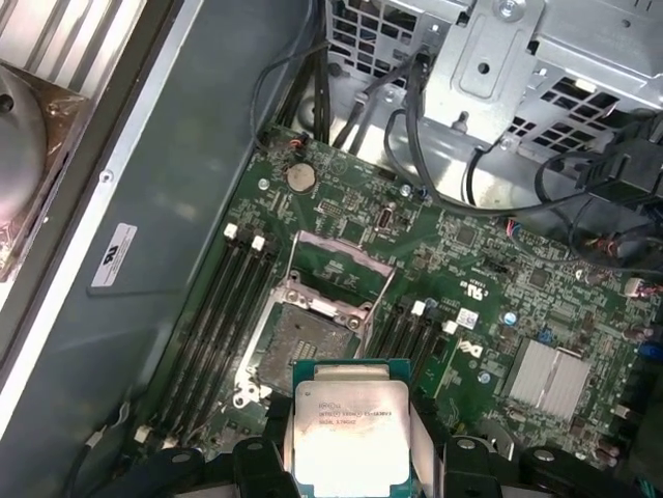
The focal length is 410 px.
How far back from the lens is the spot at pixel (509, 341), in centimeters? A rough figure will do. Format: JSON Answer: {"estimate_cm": 28}
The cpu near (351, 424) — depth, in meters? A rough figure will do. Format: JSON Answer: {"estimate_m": 0.15}
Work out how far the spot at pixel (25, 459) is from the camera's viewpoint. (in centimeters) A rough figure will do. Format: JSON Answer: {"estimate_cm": 18}
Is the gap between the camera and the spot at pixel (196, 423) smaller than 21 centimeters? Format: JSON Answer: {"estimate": false}
